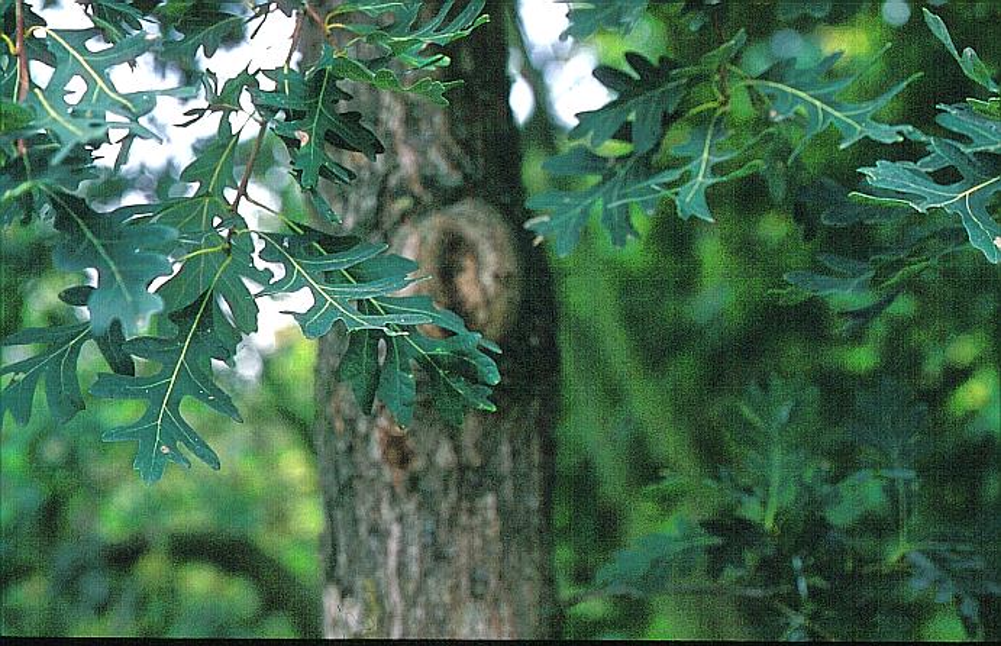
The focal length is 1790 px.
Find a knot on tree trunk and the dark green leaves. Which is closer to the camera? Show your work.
Knot on tree trunk: pixel (467, 264), depth ≈ 148.1 cm
Dark green leaves: pixel (174, 387), depth ≈ 116.9 cm
Comparison: 116.9 < 148.1
Closer to the camera: dark green leaves
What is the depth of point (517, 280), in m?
1.49
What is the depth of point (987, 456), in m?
2.00
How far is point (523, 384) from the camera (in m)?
1.52
